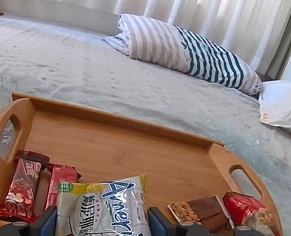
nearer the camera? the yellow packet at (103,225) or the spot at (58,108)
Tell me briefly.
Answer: The yellow packet at (103,225).
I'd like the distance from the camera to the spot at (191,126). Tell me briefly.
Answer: It's about 54.8 centimetres away.
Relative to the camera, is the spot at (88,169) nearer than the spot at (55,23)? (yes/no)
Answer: Yes.
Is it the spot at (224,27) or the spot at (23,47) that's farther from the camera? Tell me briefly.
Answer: That's the spot at (224,27).
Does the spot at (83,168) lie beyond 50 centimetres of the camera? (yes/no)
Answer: No.
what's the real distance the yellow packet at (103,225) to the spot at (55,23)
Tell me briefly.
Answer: Best guess: 152.3 centimetres.
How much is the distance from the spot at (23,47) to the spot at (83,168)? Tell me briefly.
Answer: Around 60.0 centimetres, point to point.
